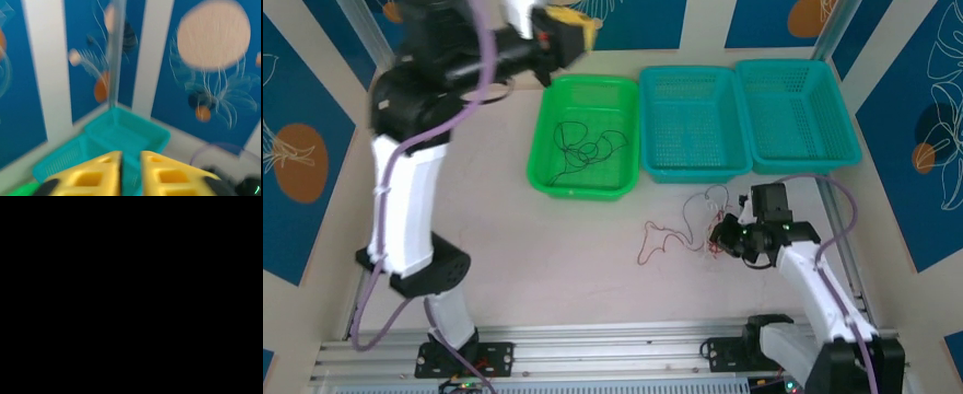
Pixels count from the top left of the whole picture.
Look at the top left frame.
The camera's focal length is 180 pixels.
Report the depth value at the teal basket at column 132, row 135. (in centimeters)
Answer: About 94.4 centimeters from the camera.
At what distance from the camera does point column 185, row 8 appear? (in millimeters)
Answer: Point column 185, row 8 sits about 618 millimeters away.
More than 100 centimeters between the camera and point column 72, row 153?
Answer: No
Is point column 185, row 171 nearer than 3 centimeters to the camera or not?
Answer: No
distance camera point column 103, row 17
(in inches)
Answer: Maybe 27.9 inches.
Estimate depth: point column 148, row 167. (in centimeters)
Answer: Roughly 7.2 centimeters from the viewpoint.
